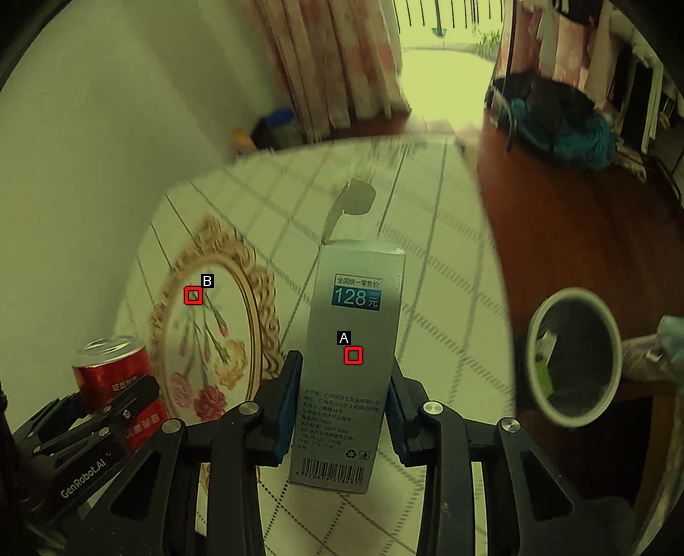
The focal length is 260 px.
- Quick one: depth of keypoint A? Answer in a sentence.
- Keypoint A appears at a camera distance of 10.3 cm.
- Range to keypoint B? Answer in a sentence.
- Along the camera's viewing axis, keypoint B is 30.5 cm out.
